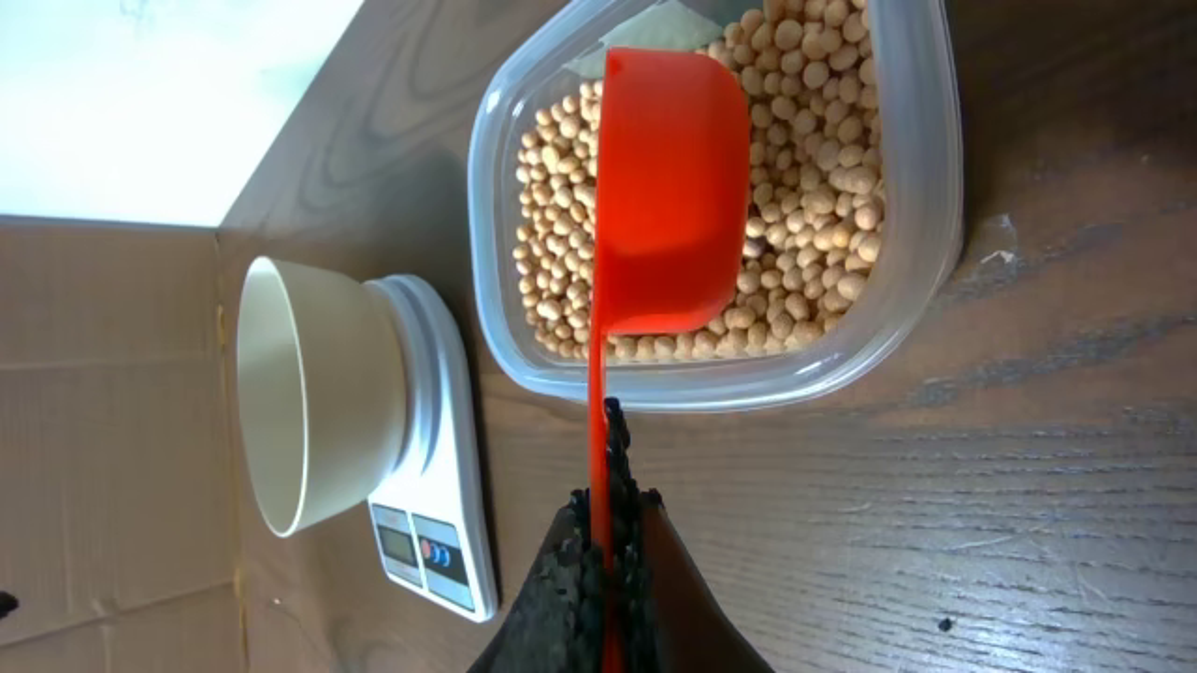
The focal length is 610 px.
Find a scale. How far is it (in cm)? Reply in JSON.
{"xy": [425, 501], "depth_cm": 38.8}
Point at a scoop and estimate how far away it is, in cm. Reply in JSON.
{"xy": [670, 199], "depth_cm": 11.0}
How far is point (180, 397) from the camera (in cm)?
98.7
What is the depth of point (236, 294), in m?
0.931
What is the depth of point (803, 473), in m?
0.208
